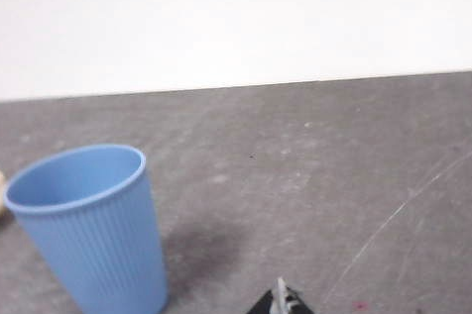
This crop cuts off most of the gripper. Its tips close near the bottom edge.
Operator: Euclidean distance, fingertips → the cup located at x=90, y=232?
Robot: 15.4 centimeters.
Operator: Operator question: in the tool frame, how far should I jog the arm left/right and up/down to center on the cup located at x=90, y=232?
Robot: 10.4 centimeters left, 2.6 centimeters down.
